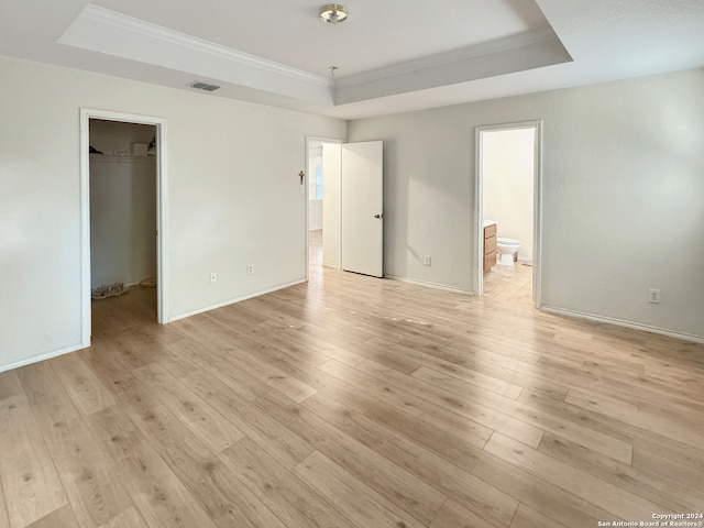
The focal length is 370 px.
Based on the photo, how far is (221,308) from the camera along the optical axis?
4.48 metres

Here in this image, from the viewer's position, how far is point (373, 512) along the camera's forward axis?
5.41 feet

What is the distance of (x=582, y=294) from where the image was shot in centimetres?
407

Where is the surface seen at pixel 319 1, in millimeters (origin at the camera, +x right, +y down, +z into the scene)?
(-229, -1852, 2631)

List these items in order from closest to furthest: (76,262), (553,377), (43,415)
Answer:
(43,415) → (553,377) → (76,262)

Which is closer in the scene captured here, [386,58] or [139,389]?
[139,389]

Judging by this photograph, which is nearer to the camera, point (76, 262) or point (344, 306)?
point (76, 262)

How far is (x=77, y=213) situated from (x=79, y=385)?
1.51m

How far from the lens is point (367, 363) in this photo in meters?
3.06

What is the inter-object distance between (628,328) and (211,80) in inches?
190

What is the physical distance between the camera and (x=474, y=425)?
2.25 meters

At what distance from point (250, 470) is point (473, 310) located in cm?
318

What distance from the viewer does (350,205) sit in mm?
6121

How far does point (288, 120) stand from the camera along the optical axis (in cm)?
507

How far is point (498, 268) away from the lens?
6465 mm

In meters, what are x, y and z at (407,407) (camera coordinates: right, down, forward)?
(0.36, 0.94, 2.44)

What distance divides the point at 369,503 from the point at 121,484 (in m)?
1.20

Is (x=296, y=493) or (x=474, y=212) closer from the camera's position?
(x=296, y=493)

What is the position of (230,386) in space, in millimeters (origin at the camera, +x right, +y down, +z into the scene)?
(-887, 895, 2719)

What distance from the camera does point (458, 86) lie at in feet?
12.7

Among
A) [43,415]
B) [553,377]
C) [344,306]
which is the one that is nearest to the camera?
[43,415]

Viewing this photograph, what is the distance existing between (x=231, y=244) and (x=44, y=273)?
6.08 feet

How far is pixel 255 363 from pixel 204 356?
0.49 metres
